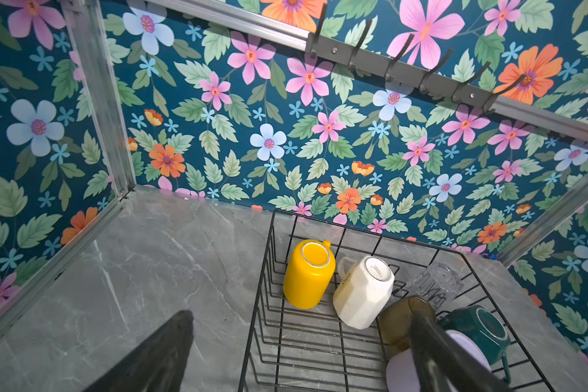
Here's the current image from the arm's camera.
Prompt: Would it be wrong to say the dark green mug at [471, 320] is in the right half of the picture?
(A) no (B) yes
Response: A

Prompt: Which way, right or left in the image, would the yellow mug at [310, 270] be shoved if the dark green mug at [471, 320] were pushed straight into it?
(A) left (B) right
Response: A

